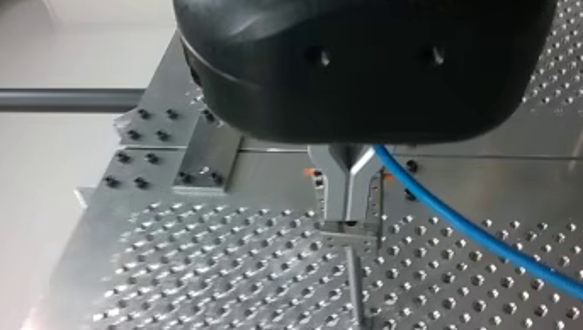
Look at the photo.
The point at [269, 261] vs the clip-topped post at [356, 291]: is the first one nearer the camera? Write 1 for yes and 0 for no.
0
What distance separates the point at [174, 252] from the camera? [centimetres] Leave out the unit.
42.2
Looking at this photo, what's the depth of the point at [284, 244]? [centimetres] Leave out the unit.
41.1
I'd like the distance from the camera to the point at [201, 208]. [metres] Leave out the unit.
0.448
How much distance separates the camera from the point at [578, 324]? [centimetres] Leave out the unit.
33.4
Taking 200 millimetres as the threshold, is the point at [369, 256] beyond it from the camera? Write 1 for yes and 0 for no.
1
